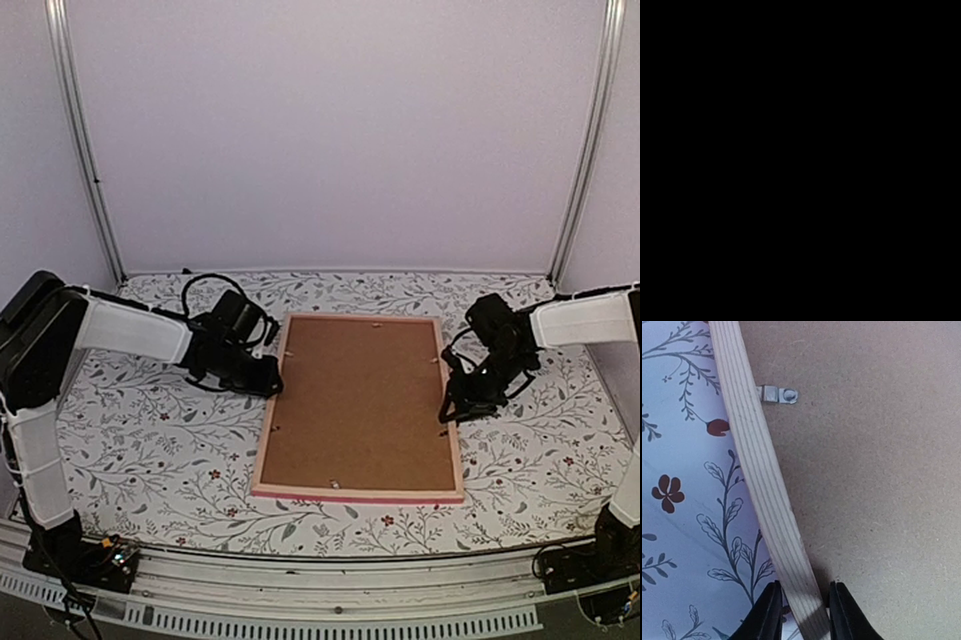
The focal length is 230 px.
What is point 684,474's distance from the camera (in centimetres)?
9.6

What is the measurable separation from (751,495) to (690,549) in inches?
1.64

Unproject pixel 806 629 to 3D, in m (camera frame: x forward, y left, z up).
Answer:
(0.088, -0.002, -0.068)

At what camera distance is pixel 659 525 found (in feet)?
0.30

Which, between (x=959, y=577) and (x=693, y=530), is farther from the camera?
(x=959, y=577)

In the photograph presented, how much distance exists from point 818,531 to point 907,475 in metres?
0.06

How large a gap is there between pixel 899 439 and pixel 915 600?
0.10m

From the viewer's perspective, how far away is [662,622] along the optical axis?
0.283 ft

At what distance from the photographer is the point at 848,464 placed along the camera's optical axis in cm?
11.2

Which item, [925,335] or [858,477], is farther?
[925,335]

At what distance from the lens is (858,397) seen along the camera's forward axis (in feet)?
0.38

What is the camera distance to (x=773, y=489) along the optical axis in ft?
0.30

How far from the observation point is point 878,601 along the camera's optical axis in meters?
0.11

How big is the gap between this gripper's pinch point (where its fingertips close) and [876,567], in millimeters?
41

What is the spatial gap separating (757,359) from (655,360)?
58 mm

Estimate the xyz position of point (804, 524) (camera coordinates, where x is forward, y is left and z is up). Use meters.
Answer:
(0.106, -0.002, -0.021)

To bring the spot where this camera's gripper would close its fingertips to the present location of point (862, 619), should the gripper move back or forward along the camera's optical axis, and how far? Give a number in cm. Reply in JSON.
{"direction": "back", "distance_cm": 3.1}

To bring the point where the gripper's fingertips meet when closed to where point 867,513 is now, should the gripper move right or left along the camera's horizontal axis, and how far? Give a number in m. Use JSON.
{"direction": "right", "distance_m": 0.032}

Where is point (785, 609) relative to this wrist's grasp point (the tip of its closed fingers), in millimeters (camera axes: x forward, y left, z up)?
(7, 10, -14)

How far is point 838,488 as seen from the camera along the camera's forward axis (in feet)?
0.36

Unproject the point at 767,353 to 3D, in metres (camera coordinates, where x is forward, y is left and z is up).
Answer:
(0.107, 0.018, 0.068)

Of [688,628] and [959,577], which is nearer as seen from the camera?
[688,628]

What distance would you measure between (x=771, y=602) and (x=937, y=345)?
20.3 centimetres

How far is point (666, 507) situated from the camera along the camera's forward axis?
0.09 meters

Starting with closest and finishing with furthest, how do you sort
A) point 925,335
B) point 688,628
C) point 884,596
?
point 688,628 → point 884,596 → point 925,335

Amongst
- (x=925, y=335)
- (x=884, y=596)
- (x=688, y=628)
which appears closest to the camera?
(x=688, y=628)

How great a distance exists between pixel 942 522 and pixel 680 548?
0.479 feet
